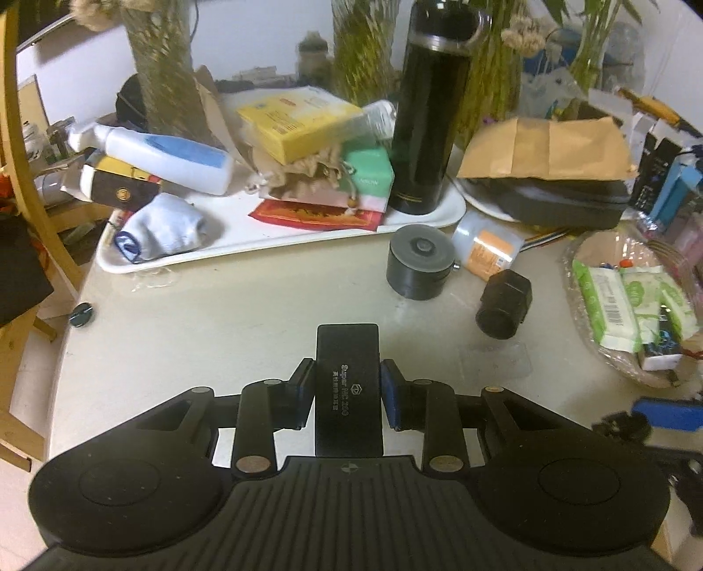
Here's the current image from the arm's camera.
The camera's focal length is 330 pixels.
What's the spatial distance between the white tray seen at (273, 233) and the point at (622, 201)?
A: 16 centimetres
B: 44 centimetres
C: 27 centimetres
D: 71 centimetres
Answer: B
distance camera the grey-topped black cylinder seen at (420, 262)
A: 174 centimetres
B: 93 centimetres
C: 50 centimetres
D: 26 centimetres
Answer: D
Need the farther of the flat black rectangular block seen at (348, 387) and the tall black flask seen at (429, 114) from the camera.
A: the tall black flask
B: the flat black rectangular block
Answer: A
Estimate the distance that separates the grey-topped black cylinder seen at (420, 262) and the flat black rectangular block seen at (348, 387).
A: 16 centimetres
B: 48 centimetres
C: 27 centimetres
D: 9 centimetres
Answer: A
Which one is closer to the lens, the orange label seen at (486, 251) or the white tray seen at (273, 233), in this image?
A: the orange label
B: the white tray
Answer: A
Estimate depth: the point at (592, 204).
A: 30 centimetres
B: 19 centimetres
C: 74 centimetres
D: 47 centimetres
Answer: A
